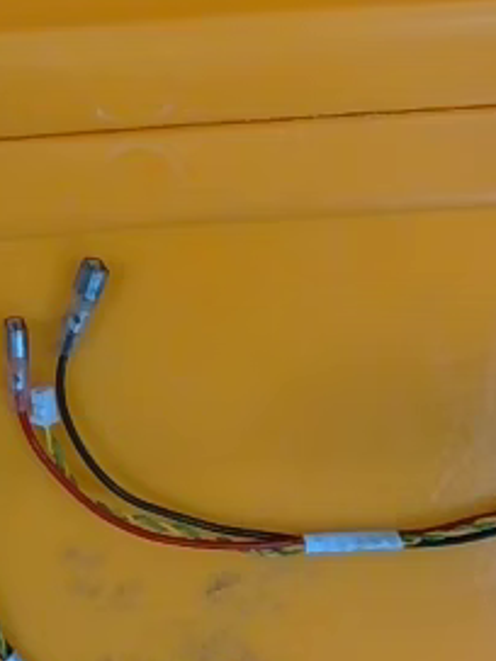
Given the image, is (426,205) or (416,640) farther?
(416,640)

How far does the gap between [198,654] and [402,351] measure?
0.097m

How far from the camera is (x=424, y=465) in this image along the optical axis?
0.239 m

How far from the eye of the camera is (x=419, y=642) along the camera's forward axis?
26.1 centimetres

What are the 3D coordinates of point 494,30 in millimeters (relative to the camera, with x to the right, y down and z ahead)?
(34, -42, 134)

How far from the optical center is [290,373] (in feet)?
0.737

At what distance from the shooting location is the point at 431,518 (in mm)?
245

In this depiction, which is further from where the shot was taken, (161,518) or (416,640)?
(416,640)

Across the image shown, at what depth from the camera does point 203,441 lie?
229mm

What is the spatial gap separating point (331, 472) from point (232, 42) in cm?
13.1

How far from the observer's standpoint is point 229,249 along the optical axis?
0.211 m

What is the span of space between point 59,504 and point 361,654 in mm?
90

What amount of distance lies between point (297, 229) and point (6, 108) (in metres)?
0.092

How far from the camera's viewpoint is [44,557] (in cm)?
23.7

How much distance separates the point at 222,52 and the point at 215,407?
11.0cm

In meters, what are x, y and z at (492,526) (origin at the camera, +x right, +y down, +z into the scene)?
(0.059, 0.048, 0.248)

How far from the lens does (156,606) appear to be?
247mm

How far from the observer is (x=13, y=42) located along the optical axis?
0.128 metres

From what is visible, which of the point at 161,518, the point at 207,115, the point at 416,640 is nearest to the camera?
the point at 207,115

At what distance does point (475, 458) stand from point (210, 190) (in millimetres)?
128

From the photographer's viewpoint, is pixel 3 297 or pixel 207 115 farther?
pixel 3 297

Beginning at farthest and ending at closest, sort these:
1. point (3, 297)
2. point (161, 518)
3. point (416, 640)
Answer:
point (416, 640) → point (161, 518) → point (3, 297)

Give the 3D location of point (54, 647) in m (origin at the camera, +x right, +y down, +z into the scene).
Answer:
(-0.050, 0.081, 0.249)
